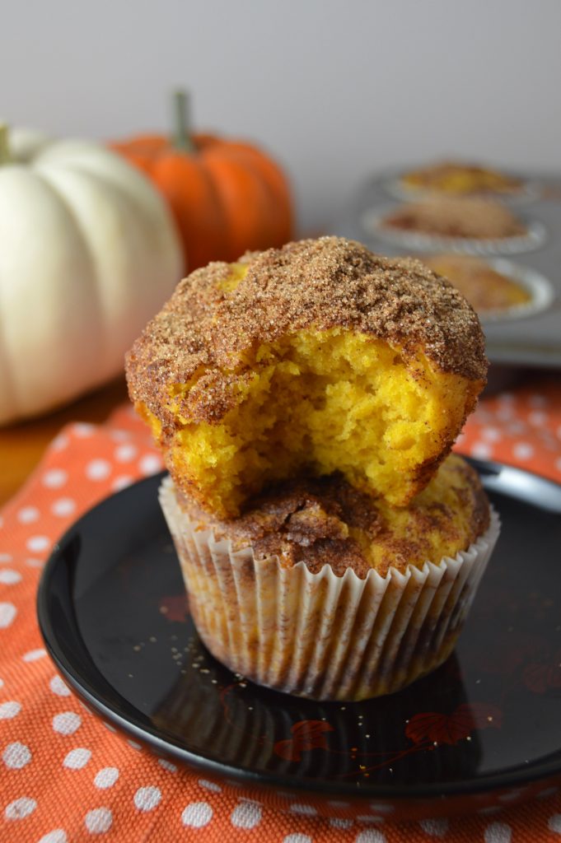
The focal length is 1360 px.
**Question:** Would you say the orange pumpkin at (216,190) lies more than 100cm from where the camera is?
**Answer:** No

**Question:** Out of the muffin in tin at (456,218) and the muffin top at (291,308), which is closer in?
**Answer:** The muffin top is closest.

**Question:** Give me the range from the camera to the bitten muffin at (309,374).
**Answer:** 28.7cm or so.

**Question:** More than 20cm between the camera and the pleated cupcake wrapper at (324,615)?
**Answer:** Yes

**Question:** distance camera point (234,207)
**Answer:** I'd say 55.1cm.

**Question:** Is the distance from the camera to the stacked muffin at (319,463) smaller than the distance from the camera to point (66,272)?
**Answer:** Yes

**Question:** Which sits in front relative to the camera, point (315,94) or point (225,655)?
**Answer:** Point (225,655).

